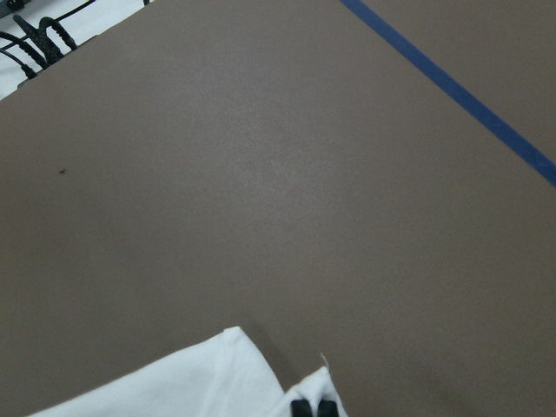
Question: Looking at this photo, is the spot at (x=379, y=228) farther from the camera than the spot at (x=102, y=131)?
Answer: nope

